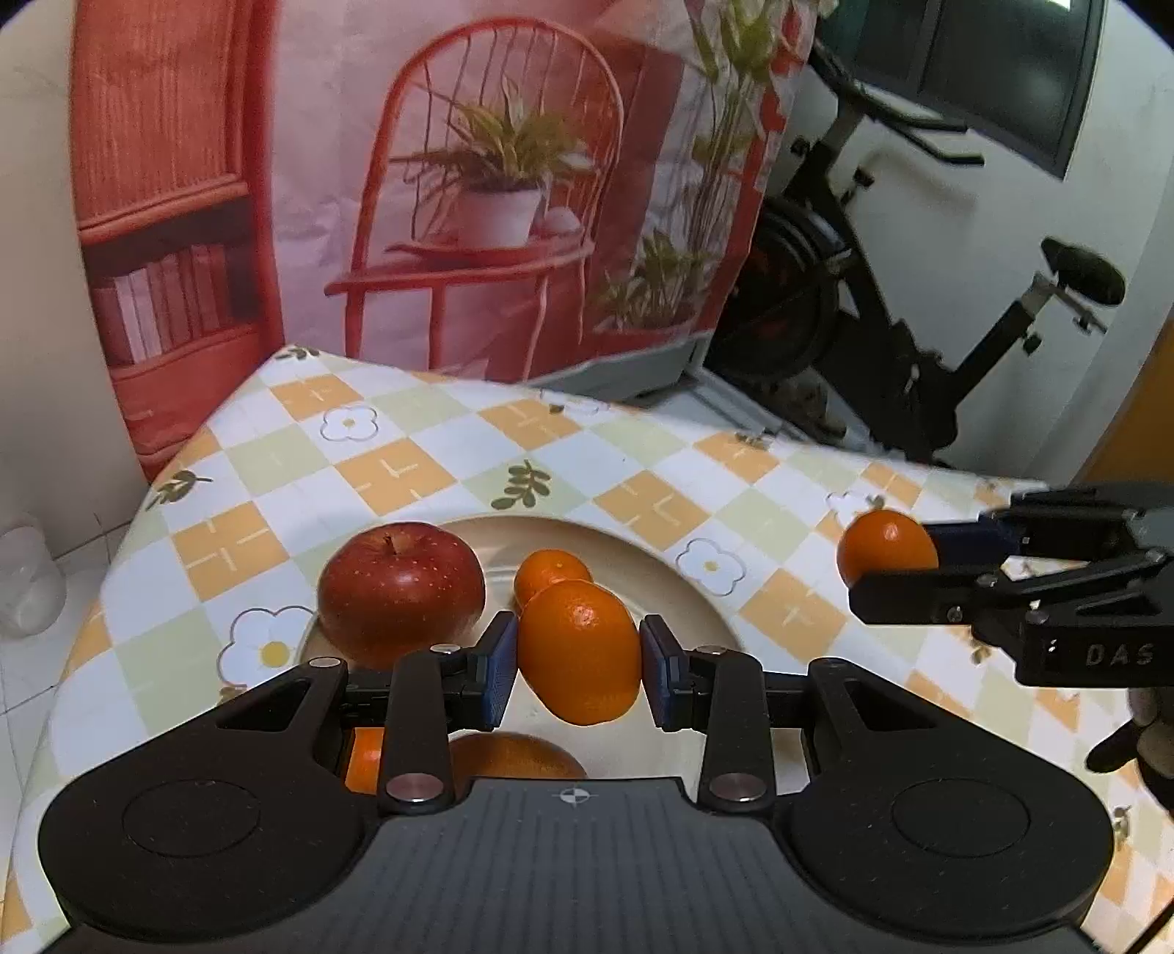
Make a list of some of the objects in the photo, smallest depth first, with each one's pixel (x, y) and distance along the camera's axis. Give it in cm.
- red apple: [392, 591], 18.6 cm
- white round plate: [630, 745], 21.7 cm
- black exercise bike: [807, 293], 117.0 cm

